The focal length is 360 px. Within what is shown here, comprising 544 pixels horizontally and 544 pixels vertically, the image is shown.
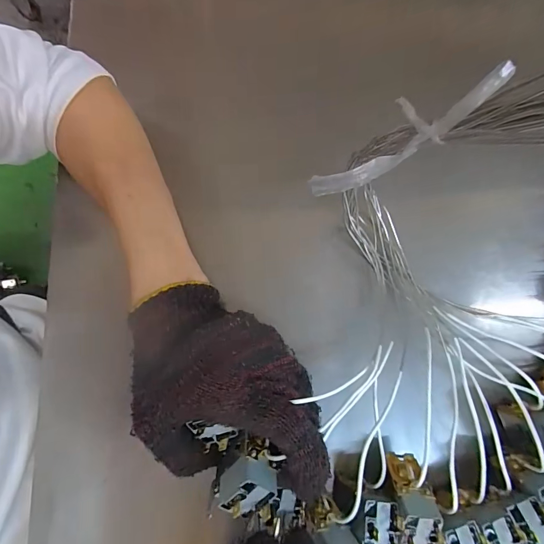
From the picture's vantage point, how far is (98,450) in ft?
1.569

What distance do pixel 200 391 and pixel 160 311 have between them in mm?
67

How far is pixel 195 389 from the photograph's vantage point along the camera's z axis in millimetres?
215

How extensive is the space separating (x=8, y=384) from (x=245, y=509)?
0.778 feet

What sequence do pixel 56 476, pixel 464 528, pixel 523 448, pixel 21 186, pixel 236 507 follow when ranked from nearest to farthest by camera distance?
pixel 236 507
pixel 464 528
pixel 523 448
pixel 56 476
pixel 21 186

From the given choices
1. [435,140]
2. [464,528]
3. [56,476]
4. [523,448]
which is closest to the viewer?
[435,140]

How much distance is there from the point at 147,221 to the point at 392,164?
0.179m

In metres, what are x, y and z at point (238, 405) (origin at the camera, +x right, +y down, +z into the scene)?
(-0.019, 0.075, 0.205)

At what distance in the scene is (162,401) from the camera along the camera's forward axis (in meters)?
0.225

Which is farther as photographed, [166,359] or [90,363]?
[90,363]

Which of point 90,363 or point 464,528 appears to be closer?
point 464,528

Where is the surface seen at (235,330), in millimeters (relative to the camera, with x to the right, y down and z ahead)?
(-24, 39, 241)

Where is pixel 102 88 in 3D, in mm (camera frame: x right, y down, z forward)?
(-140, -152, 301)

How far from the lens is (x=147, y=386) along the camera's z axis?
0.765 feet

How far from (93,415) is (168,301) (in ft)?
1.111

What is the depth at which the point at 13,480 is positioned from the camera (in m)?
0.282

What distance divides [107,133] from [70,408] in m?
0.379

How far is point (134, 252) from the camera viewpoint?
27.0 cm

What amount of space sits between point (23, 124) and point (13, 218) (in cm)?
105.0

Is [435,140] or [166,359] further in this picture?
[166,359]

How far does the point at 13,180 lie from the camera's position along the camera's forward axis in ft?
3.614

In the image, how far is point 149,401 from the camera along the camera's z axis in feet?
0.750

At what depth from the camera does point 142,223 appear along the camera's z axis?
0.901 feet
